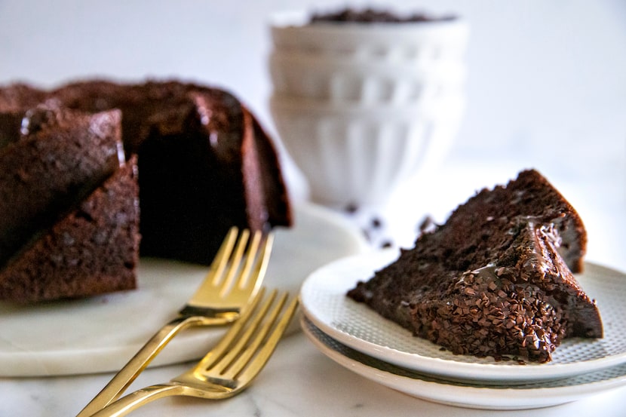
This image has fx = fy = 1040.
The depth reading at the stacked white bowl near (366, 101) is 625 mm.
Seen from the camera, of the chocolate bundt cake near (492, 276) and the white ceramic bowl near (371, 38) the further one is the white ceramic bowl.
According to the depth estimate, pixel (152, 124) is 537 mm from the camera.
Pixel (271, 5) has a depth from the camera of 780 mm.
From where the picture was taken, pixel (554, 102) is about 784 mm away.
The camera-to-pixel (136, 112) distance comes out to 549 mm.
